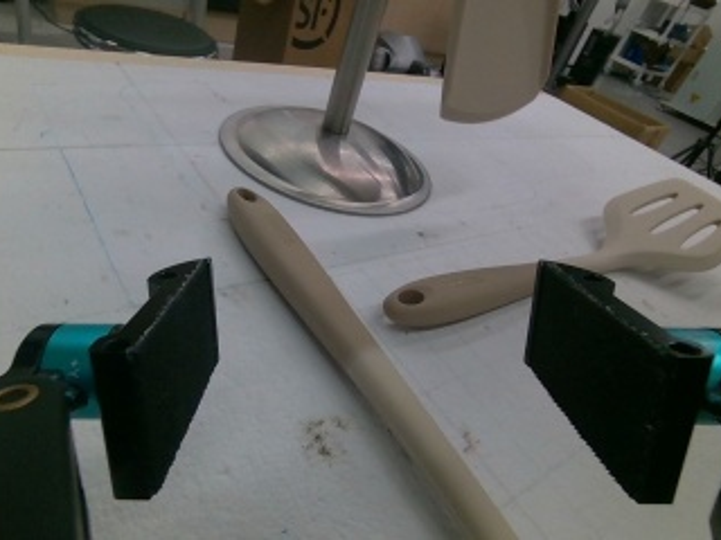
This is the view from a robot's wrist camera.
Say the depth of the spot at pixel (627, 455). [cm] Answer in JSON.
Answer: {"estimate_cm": 8.1}
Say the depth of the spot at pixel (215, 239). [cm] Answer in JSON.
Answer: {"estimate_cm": 23.0}
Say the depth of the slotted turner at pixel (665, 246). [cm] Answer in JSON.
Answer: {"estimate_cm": 33.3}
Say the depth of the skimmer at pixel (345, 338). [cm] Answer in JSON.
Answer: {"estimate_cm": 18.3}
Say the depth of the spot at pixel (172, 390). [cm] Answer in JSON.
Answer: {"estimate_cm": 7.9}
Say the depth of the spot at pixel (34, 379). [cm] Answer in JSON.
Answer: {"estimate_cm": 6.3}
